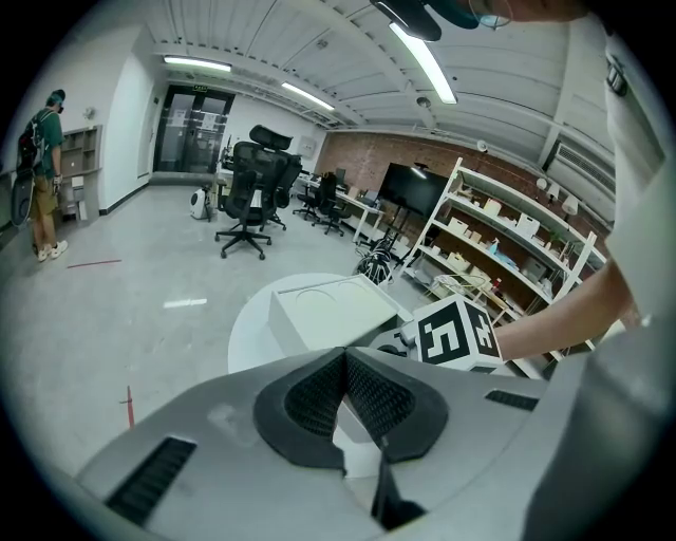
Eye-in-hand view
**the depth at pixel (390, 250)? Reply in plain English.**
Depth: 303 cm.

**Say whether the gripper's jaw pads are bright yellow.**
No, the jaw pads are black.

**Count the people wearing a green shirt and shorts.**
There is one person dressed that way.

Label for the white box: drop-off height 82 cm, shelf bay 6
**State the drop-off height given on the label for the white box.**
82 cm

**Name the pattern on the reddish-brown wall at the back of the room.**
Brick

